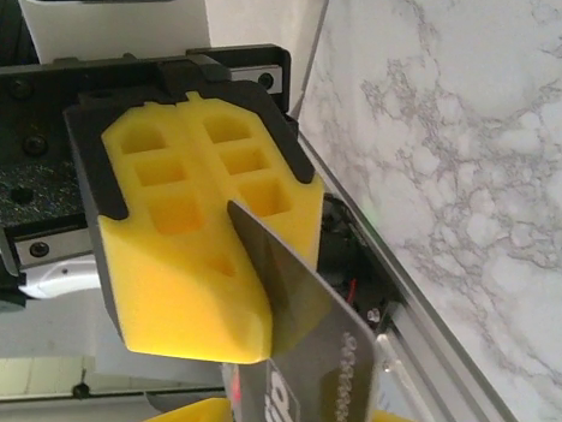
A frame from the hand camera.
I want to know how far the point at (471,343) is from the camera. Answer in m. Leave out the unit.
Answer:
0.349
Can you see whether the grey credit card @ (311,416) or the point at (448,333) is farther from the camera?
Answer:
point at (448,333)
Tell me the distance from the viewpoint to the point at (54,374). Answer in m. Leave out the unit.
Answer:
3.156
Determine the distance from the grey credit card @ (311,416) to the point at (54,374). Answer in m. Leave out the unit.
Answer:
3.623
